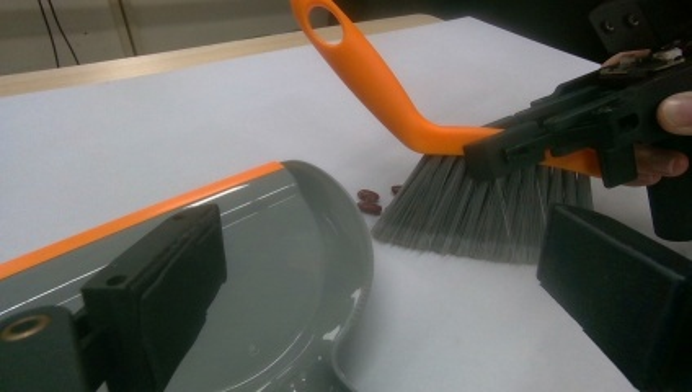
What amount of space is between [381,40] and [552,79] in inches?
9.32

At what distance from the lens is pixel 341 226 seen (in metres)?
0.208

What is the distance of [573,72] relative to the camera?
1.621 feet

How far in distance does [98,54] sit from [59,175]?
1245mm

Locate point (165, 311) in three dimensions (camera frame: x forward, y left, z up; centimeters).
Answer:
(6.5, 3.3, -2.1)

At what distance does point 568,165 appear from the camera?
19.5cm

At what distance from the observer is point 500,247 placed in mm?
223

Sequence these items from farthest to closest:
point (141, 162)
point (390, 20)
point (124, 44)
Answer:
point (124, 44) → point (390, 20) → point (141, 162)

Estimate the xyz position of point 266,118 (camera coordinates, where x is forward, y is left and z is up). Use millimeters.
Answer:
(314, 71, 69)

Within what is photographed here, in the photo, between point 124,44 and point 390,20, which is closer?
point 390,20

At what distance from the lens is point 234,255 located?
20.1 centimetres

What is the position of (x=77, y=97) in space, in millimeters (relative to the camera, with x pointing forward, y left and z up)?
(305, 234, 86)

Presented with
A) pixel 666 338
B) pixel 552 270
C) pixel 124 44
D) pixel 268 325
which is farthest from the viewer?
pixel 124 44

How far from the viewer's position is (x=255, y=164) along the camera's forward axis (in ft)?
0.865

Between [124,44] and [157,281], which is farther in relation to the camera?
[124,44]

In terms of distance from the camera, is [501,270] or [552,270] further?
[501,270]

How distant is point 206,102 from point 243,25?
4.437 ft

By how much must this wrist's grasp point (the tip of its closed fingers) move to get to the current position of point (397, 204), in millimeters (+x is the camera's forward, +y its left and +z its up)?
(113, -23, 2)

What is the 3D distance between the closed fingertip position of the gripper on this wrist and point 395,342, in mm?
91

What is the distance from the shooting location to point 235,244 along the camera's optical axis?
0.206m

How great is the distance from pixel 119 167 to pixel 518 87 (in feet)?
1.413

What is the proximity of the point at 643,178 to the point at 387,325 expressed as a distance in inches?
6.56

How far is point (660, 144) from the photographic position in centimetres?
18.9

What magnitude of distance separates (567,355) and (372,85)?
0.173 m

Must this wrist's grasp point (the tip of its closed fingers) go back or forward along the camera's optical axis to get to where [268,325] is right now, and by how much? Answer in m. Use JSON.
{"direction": "forward", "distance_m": 0.059}

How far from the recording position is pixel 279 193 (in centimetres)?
23.8

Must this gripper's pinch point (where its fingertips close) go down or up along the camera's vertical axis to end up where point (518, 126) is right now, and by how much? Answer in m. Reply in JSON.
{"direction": "up", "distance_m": 0.046}
